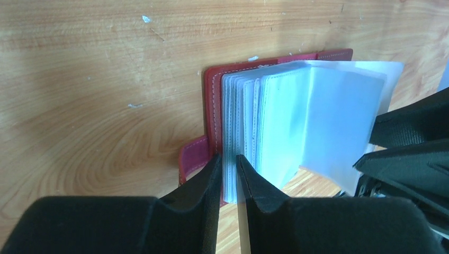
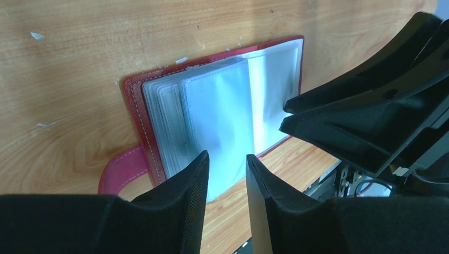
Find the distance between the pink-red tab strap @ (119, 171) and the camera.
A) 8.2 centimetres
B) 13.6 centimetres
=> B
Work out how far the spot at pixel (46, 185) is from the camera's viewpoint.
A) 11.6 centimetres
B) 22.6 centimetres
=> A
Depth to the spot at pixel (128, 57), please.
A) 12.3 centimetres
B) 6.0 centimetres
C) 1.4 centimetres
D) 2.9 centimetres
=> A
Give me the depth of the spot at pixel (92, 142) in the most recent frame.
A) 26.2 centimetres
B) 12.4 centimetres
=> B
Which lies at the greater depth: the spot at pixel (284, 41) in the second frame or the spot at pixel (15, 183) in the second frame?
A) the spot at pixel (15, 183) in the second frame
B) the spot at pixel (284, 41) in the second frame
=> B
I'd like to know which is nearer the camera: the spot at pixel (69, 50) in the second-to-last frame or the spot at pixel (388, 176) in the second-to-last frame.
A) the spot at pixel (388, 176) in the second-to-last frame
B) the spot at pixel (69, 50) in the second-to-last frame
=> B
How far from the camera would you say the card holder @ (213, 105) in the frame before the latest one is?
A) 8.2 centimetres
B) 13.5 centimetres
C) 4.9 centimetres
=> B
